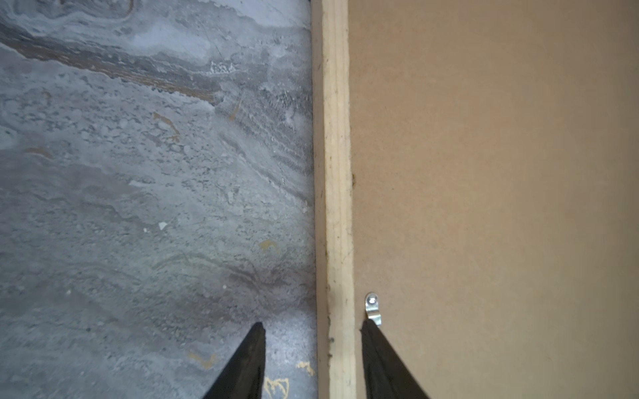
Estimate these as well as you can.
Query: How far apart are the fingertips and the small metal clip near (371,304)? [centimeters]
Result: Approx. 5.3 cm
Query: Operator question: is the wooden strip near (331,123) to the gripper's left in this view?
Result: Nope
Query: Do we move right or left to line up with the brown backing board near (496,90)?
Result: Right
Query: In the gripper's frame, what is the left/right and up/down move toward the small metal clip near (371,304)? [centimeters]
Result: 3.6 cm right, 2.2 cm down
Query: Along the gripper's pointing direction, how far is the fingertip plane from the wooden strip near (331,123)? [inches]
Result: Approx. 2.0 in
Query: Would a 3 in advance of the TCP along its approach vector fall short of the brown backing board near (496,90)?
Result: Yep
